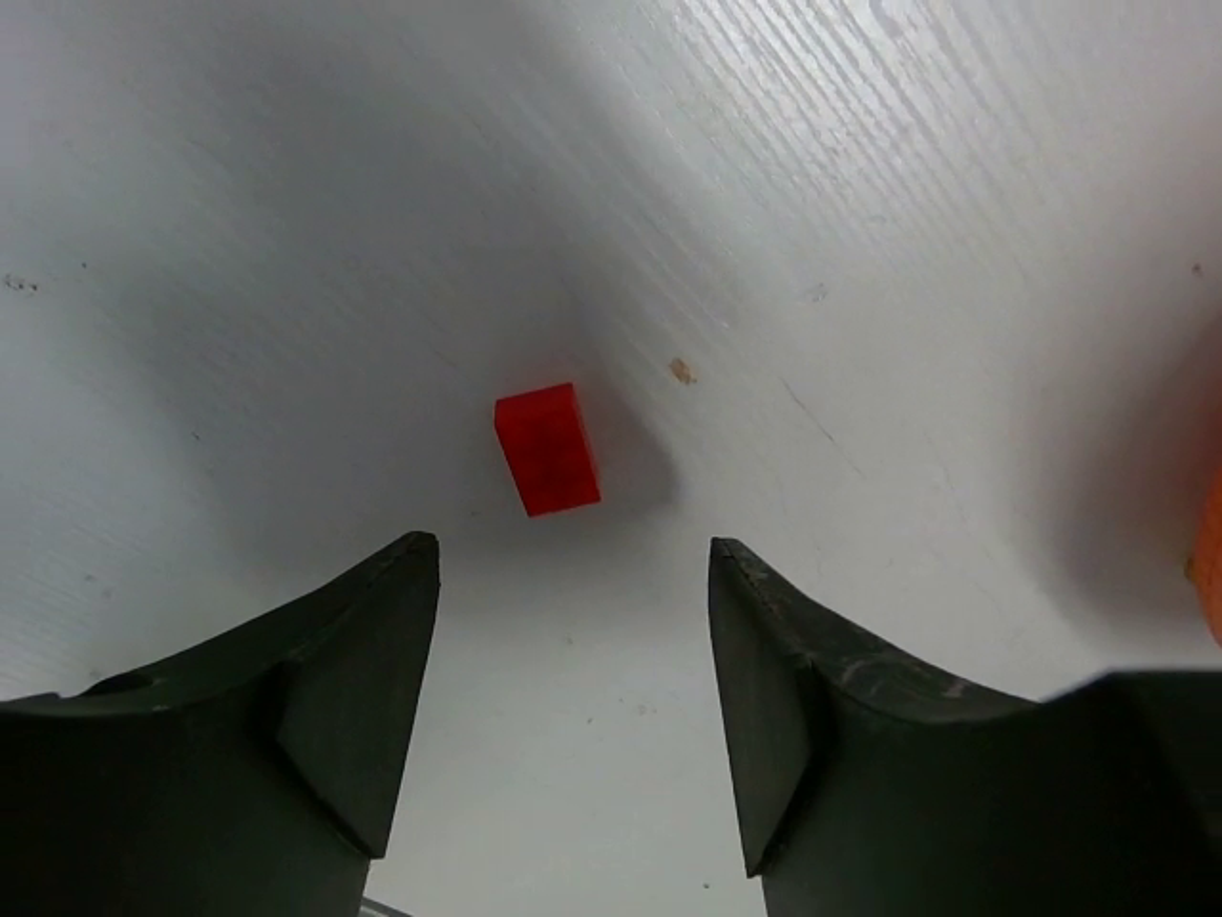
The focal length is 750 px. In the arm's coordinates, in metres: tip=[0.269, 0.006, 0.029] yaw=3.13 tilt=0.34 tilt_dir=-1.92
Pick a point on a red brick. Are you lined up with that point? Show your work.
Red brick: at (547, 449)
Where the gripper would land: (566, 518)
Error right in the picture ≈ -0.003 m
Error up in the picture ≈ 0.018 m
Picture right, in the arm's axes = (cos(yaw), sin(yaw)) = (cos(3.13), sin(3.13)) = (-1.000, 0.012)
Picture up, in the arm's axes = (-sin(yaw), cos(yaw)) = (-0.012, -1.000)
Move = error right * picture right + error up * picture up = -0.003 * (-1.000, 0.012) + 0.018 * (-0.012, -1.000) = (0.003, -0.018) m
Goal = tip + move = (0.269, 0.006) + (0.003, -0.018) = (0.272, -0.012) m
Distance to move = sqrt(0.003^2 + (-0.018)^2) = 0.018 m
Lined up (within 0.02 m)? 0.018 < 0.02, so yes
